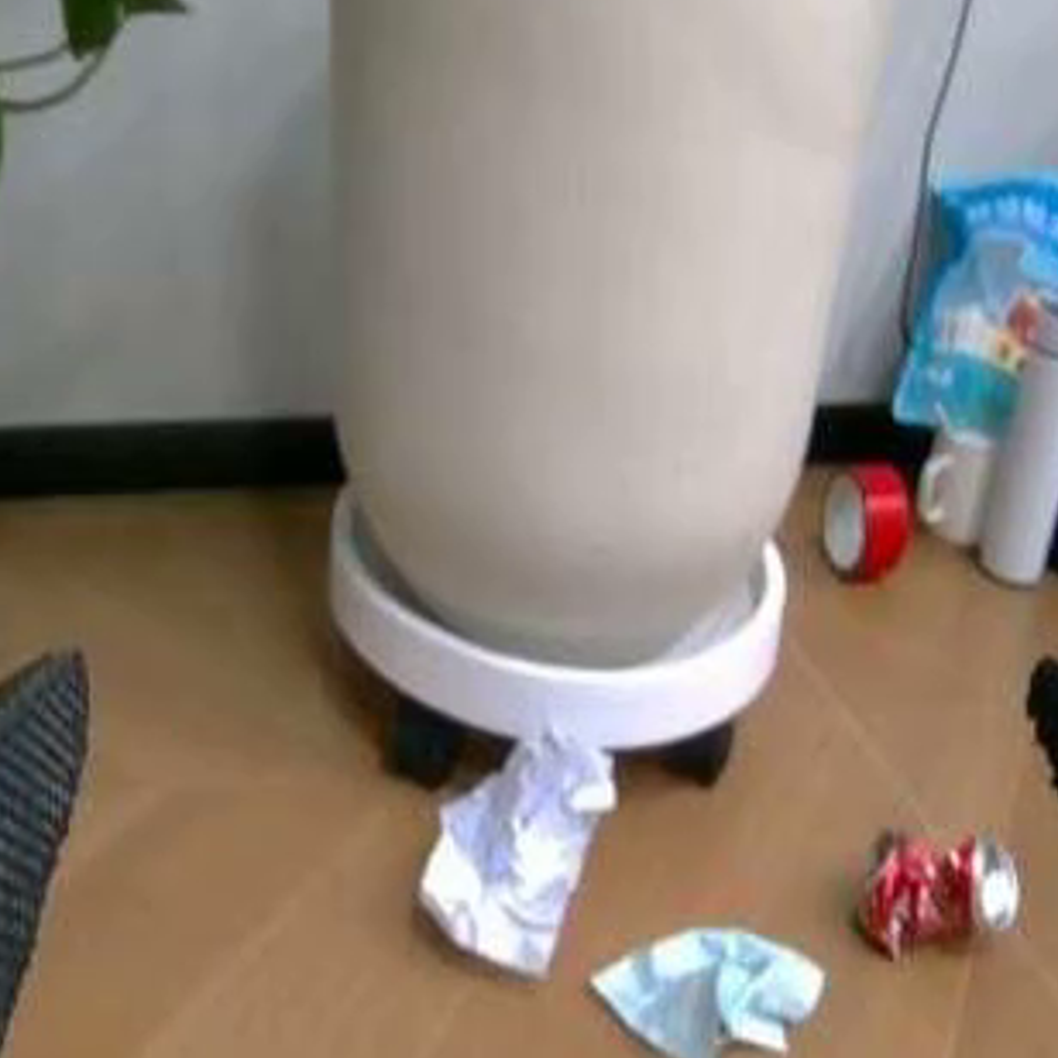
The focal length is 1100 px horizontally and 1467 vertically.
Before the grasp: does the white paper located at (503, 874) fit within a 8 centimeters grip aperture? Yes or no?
No

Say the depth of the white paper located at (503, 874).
75.6 centimeters

